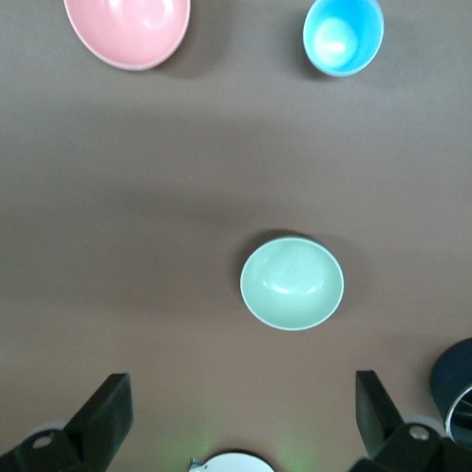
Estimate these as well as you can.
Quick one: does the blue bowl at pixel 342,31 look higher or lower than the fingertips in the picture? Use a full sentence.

In the picture, the blue bowl at pixel 342,31 appears higher than the fingertips.

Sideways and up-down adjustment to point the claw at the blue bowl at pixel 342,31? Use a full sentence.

For a straight-on approach to the blue bowl at pixel 342,31, shift the end effector 3.7 inches to the right and 10.1 inches up.

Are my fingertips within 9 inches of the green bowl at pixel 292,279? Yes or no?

no

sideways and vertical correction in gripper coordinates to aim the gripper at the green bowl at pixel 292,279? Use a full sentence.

To line the gripper up with the green bowl at pixel 292,279 in its own frame, it should move 1.8 inches to the right and 1.8 inches down.

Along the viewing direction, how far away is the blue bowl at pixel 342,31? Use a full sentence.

The blue bowl at pixel 342,31 sits 16.6 inches from the camera.

